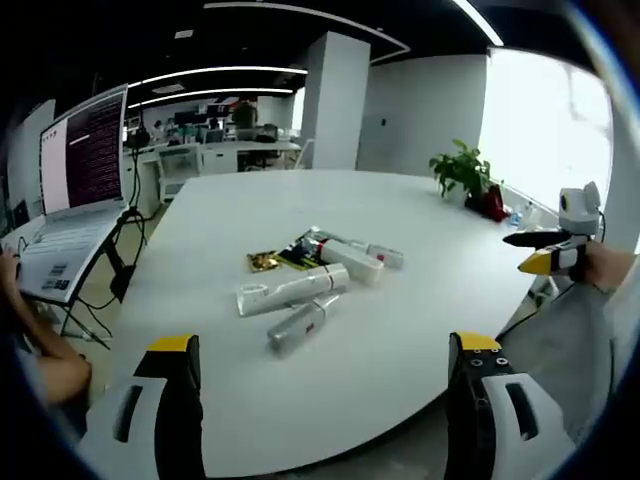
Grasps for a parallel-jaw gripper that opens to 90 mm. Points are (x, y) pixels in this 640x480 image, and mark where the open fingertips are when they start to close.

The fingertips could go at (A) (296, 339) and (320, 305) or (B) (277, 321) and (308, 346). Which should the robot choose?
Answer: B

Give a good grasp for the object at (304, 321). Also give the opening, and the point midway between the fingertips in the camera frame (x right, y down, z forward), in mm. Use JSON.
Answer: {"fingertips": [[293, 306], [327, 337]], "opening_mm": 73, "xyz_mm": [-21, 118, 290]}

